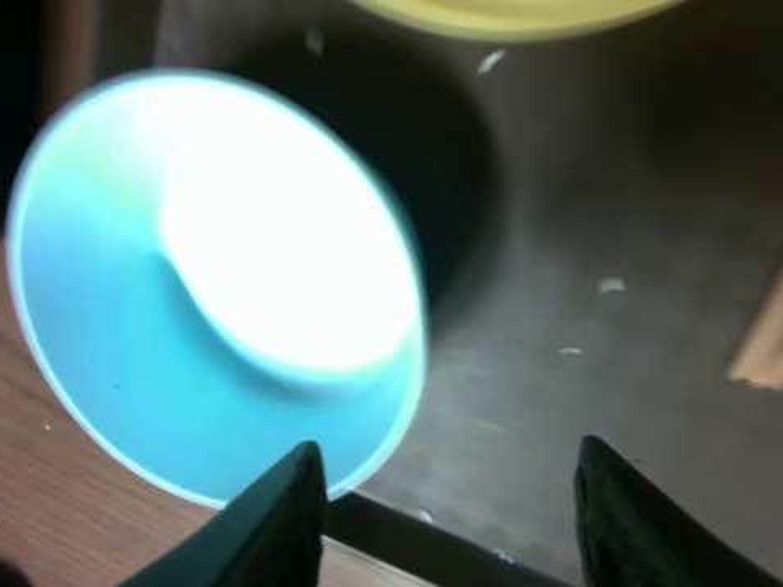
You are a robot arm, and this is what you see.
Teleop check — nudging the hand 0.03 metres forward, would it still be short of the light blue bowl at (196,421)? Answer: yes
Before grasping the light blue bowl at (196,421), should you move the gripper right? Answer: no
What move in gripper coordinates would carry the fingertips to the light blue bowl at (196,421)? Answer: left by 0.080 metres, down by 0.040 metres and forward by 0.067 metres
